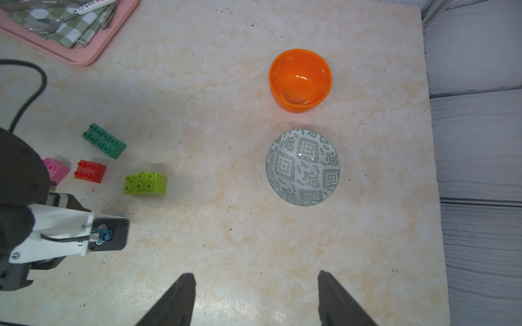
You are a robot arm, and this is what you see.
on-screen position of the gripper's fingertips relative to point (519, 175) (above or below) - Below.
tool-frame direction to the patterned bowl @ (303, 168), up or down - Down.
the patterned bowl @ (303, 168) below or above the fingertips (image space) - Above.
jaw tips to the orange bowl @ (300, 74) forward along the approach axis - 32.5 centimeters.
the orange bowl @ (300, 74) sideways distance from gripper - Right: 7.7 centimeters.
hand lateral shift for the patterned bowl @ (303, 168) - Right: 7.8 centimeters.
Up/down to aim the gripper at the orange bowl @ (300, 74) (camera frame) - Up.
